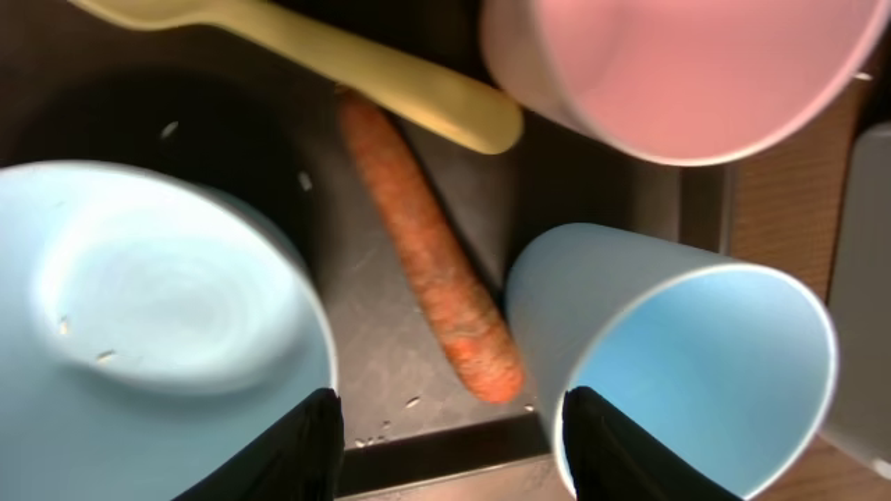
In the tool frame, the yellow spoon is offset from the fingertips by 0.001 m right, 0.050 m up and 0.089 m forward.
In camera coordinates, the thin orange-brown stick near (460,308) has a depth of 0.160 m.
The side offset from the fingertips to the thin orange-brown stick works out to 0.005 m right.
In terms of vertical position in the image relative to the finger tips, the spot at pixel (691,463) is further down.
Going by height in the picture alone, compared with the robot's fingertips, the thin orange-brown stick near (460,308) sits higher.
